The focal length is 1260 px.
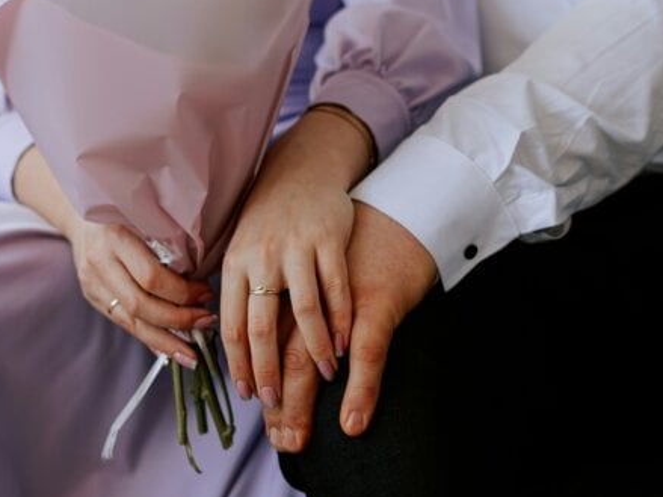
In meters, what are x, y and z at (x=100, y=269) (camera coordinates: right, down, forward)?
(-0.17, 0.02, 0.95)

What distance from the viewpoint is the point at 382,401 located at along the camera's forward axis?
0.86m

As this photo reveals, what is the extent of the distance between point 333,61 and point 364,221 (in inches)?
8.6

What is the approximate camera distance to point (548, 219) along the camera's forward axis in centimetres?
93

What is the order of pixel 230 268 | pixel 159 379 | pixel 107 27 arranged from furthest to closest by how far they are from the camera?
pixel 159 379 > pixel 230 268 > pixel 107 27

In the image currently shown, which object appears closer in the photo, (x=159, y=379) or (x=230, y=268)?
(x=230, y=268)

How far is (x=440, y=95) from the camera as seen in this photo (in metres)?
1.09

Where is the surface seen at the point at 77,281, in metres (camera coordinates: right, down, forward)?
(-0.21, 0.03, 1.04)

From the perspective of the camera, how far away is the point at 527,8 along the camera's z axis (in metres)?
1.22

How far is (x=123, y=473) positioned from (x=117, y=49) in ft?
1.33

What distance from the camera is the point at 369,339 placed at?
0.84m

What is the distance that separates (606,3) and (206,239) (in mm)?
370

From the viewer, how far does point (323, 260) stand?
0.85 m

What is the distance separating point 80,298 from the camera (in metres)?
1.03

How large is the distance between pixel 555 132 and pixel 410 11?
21 centimetres

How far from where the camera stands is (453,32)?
113 cm

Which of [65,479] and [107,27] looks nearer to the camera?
[107,27]

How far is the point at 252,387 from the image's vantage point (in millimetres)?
888

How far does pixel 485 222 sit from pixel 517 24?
364 mm

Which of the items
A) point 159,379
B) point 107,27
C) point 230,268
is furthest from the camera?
point 159,379

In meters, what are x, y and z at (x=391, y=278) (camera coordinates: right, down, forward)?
(0.04, 0.02, 0.87)

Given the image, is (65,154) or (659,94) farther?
(659,94)

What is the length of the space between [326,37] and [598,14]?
24 cm
